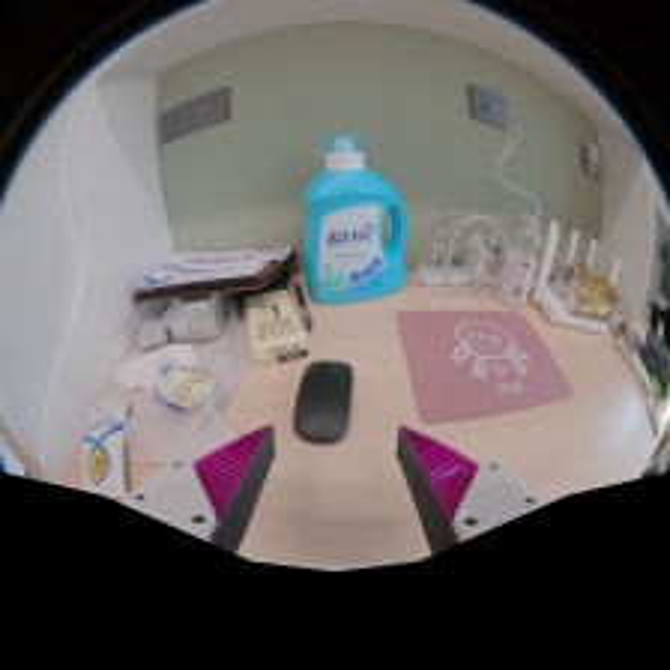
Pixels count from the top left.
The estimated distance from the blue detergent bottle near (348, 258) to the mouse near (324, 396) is 0.224 metres.
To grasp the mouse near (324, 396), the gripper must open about 0.056 metres.
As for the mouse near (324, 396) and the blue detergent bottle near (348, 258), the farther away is the blue detergent bottle.
